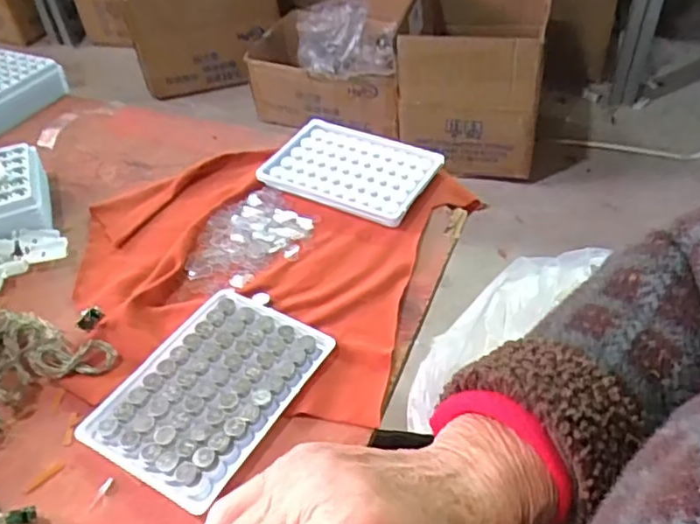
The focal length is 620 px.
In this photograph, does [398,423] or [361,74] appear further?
[361,74]

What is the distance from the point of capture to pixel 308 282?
1.443 ft

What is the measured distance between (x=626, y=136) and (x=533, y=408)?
136.8 cm

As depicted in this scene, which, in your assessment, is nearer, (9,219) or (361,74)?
(9,219)

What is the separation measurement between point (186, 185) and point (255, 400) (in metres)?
0.238

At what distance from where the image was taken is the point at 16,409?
375 millimetres

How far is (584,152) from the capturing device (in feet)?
4.668

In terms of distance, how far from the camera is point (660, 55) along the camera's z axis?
1.564m

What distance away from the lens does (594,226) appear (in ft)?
4.167

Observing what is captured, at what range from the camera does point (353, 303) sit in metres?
0.423

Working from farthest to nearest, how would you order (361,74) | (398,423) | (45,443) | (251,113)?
1. (251,113)
2. (361,74)
3. (398,423)
4. (45,443)

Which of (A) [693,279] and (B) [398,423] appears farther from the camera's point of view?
(B) [398,423]

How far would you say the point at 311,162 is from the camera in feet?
1.748

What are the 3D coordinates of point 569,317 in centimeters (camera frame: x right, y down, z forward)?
(10.9, 2.8, 30.9)

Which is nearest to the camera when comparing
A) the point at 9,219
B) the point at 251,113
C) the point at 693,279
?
the point at 693,279

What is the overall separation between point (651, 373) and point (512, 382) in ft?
0.224

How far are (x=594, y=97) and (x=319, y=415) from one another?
138.7 centimetres

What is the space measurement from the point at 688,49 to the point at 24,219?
173.6 centimetres

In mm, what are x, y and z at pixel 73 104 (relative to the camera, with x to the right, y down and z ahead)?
(-288, -164, 649)

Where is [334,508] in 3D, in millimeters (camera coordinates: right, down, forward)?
(-5, 75, 190)

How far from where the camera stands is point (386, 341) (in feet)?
1.299

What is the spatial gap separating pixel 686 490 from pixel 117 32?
7.854 ft

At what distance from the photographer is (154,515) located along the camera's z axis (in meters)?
0.319
